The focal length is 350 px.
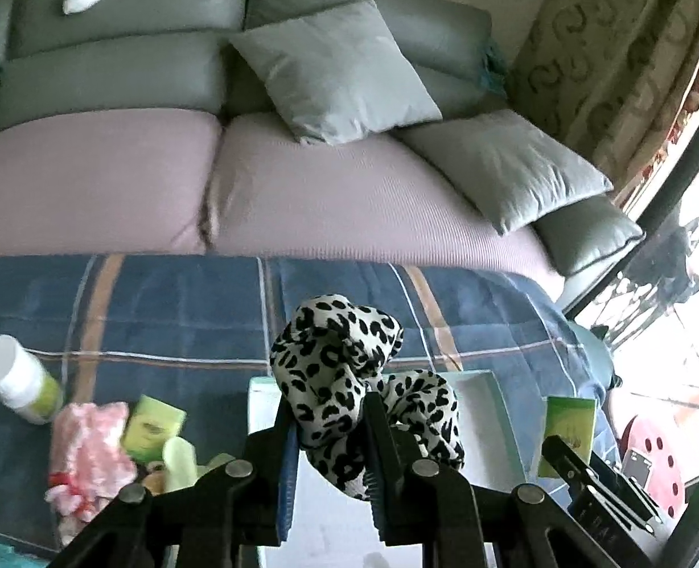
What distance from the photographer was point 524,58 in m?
1.155

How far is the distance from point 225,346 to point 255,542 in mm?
322

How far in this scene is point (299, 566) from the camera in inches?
9.21

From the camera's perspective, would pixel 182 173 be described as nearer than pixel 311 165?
Yes

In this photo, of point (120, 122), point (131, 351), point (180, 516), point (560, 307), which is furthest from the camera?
point (560, 307)

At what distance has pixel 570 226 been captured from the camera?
0.716 meters

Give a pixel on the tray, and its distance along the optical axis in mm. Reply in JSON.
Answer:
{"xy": [499, 412], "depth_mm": 383}

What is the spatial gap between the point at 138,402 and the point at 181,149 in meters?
0.535

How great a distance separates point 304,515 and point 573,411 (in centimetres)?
24.9

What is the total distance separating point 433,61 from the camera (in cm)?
92.3

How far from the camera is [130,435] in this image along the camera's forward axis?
0.247 m

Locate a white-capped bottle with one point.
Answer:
(18, 378)

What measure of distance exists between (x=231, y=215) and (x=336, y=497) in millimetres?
434

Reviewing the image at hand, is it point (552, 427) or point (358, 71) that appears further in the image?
point (358, 71)

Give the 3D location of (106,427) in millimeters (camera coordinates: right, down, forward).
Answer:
(-204, 118, 224)

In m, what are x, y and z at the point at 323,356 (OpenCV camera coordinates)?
(-0.009, 0.024, 0.115)

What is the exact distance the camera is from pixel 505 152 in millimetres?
700

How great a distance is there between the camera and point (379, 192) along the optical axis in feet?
2.129

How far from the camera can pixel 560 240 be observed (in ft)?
2.403
